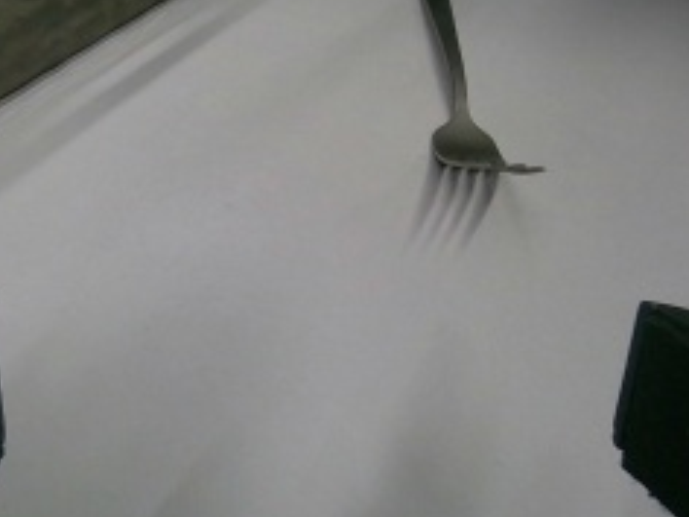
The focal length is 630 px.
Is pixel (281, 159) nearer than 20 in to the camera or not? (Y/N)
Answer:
Y.
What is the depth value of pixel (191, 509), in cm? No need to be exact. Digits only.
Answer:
12
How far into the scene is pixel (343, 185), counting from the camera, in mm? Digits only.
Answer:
204
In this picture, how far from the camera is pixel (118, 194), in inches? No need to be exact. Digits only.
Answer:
7
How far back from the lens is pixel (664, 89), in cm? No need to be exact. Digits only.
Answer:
28
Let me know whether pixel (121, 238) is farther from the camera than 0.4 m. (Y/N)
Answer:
N.
